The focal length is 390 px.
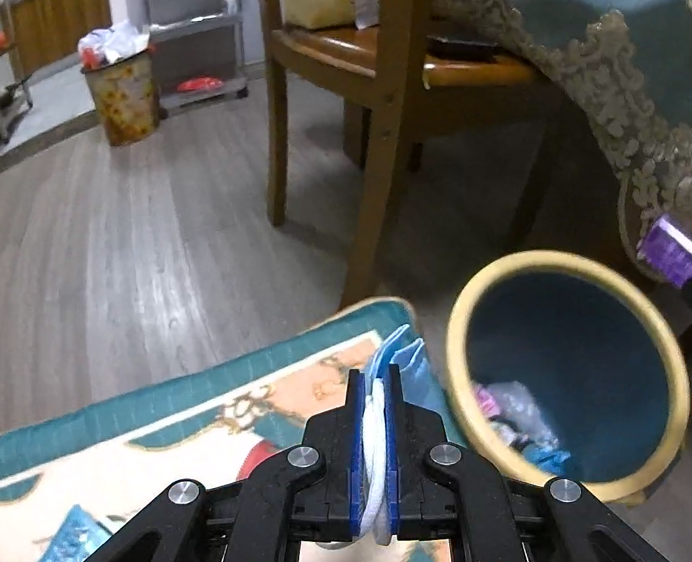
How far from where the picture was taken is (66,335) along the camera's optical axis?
23.60 inches

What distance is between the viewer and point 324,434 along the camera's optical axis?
0.294 feet

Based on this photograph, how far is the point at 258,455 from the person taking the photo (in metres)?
0.25

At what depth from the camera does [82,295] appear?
66.5cm

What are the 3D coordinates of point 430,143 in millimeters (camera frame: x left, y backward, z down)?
(-235, -1037, -392)

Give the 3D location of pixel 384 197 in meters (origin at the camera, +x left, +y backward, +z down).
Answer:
(-0.042, -0.428, -0.094)

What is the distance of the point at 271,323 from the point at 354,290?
0.537 feet

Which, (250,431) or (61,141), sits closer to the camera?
(250,431)

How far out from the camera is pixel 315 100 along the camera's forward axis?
123.5cm

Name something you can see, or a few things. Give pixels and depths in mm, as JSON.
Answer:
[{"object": "wooden floor", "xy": [123, 222], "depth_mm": 812}, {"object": "patterned rug", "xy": [123, 436], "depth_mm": 270}, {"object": "wooden chair", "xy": [375, 79], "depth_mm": 344}]

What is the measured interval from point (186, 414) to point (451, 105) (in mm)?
389

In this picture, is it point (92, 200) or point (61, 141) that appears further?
point (61, 141)

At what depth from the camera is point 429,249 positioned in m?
0.75

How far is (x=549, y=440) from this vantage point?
1.535 ft

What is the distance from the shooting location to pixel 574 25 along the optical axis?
0.27m

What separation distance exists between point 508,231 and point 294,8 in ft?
1.87

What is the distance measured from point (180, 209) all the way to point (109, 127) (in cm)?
53.5

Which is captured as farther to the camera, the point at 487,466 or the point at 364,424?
the point at 364,424
